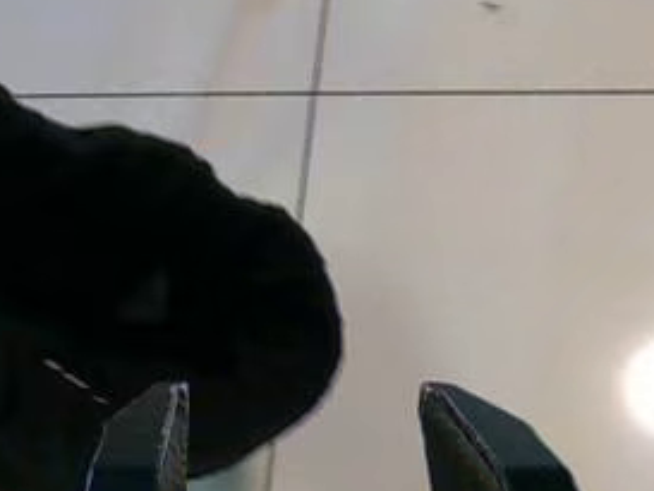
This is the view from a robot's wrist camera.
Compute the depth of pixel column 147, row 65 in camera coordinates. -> 87.3 cm from the camera.
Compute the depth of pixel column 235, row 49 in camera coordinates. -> 86.3 cm from the camera.
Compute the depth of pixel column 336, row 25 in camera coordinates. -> 85.2 cm from the camera.
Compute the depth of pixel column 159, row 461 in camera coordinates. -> 8.9 cm from the camera.
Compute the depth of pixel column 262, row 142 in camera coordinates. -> 83.3 cm from the camera.
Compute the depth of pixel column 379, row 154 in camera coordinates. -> 81.2 cm from the camera.
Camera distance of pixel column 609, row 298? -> It's 74.7 cm away.
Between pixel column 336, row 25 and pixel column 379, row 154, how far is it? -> It's about 12.8 cm.
